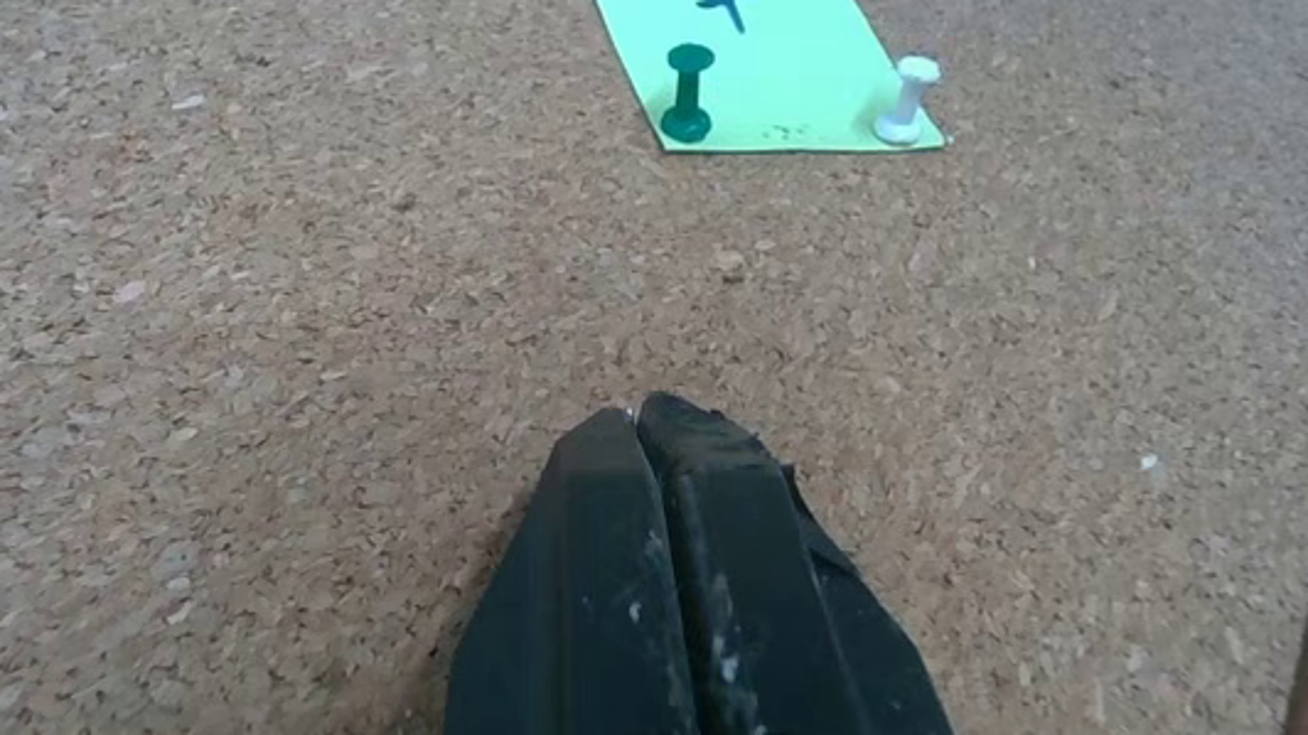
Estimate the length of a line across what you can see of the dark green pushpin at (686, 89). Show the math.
Physical size ~ 1.4 cm
Edges: (683, 141), (690, 45)
Size in pixels = sqrt((690 - 683)**2 + (141 - 45)**2) = 96 px
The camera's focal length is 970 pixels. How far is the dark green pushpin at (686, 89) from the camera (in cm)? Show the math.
Depth = focal length * physical size / size in pixels = 970 * 1.4 / 96 = 14.1 cm
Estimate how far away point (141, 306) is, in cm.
10.9
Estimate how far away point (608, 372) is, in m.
0.11
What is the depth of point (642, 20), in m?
0.16
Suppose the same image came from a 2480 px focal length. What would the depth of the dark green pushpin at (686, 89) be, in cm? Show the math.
Depth = focal length * physical size / size in pixels = 2480 * 1.4 / 96 = 36.2 cm
